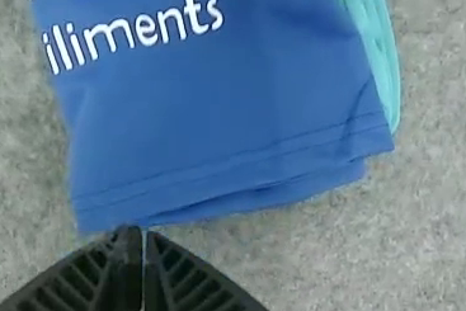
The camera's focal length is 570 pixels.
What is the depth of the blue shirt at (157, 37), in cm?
25.2
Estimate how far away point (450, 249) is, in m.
0.306
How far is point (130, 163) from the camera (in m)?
0.254
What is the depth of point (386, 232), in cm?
30.3
